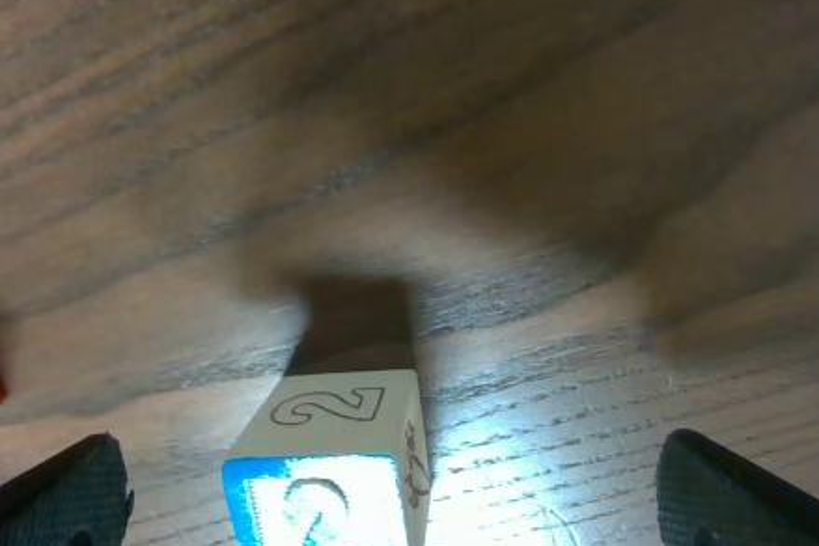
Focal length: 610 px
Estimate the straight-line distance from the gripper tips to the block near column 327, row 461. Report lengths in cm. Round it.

Roughly 1 cm.

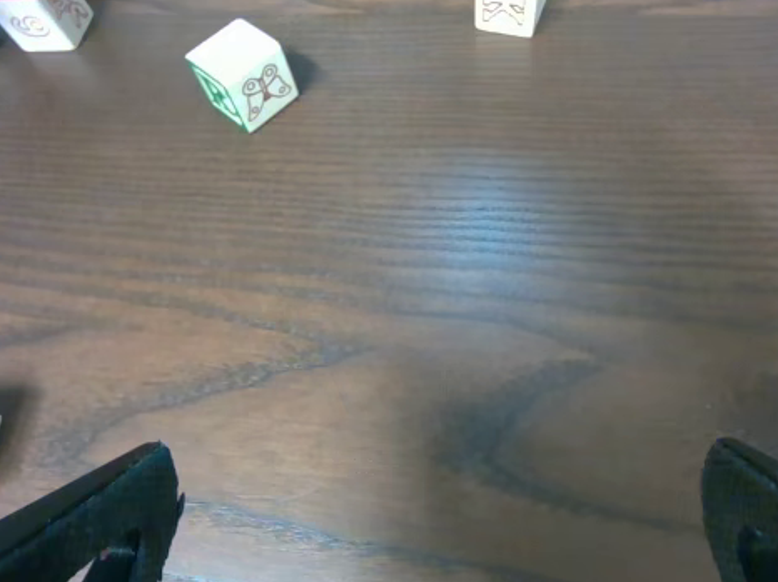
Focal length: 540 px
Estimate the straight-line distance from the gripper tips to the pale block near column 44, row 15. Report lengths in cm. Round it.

Roughly 30 cm.

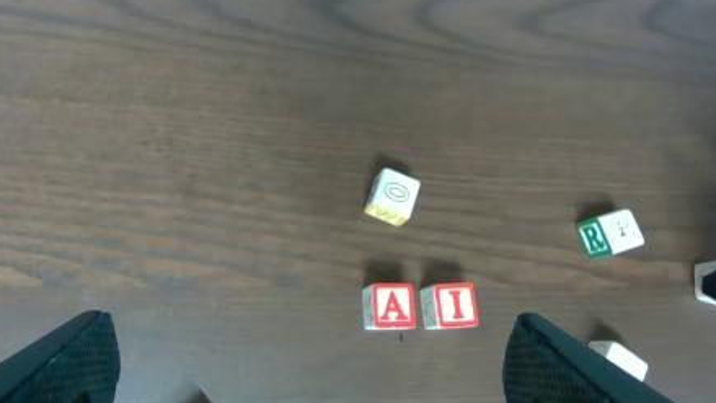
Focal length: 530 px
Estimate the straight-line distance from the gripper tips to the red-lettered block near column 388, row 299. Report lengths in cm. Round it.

Roughly 28 cm.

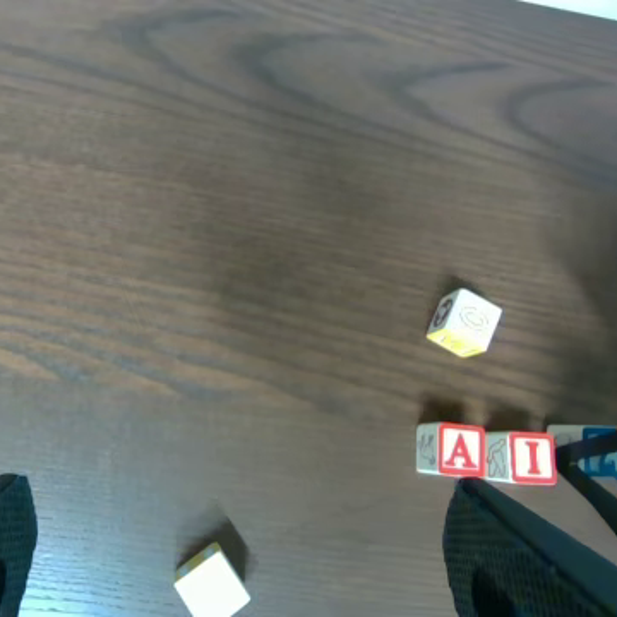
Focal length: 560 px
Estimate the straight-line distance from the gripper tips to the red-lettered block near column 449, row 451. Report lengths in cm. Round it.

Roughly 27 cm.

